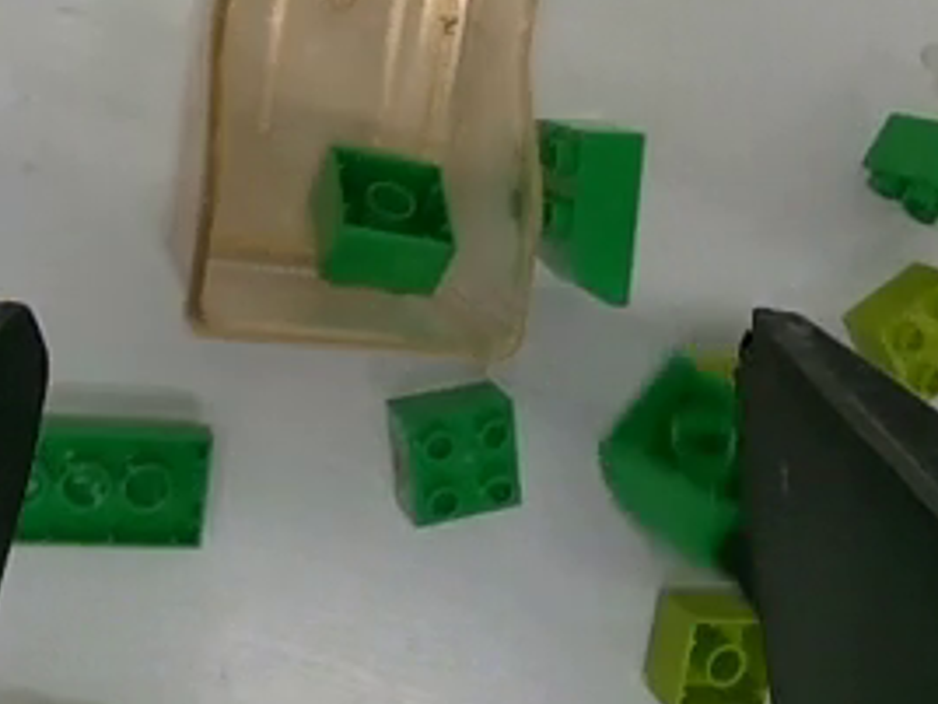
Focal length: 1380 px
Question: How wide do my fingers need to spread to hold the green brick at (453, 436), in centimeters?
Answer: 3.2cm

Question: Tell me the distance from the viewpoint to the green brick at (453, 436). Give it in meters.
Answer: 0.371m

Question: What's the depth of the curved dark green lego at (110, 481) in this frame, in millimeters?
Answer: 356mm

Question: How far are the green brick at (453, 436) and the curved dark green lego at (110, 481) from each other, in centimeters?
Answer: 9.1cm

